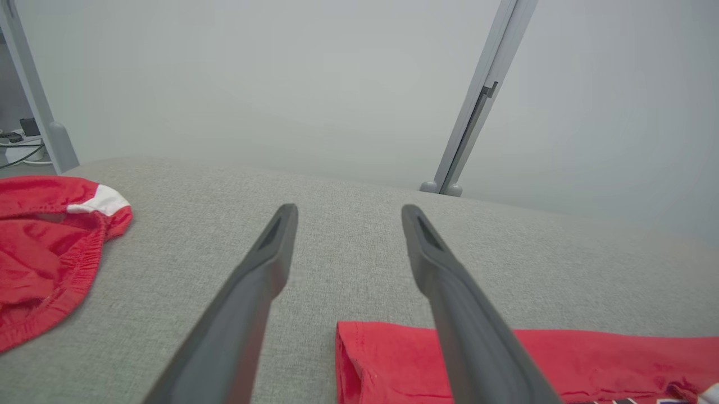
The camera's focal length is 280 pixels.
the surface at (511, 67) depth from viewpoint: 56.9 centimeters.
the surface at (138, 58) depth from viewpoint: 56.8 centimeters.
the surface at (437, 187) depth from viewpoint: 73.6 centimeters.
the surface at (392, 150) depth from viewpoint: 67.7 centimeters.
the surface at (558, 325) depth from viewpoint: 23.7 centimeters.
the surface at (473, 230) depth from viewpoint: 34.1 centimeters.
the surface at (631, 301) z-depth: 27.9 centimeters.
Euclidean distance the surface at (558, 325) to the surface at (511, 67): 52.8 centimeters.
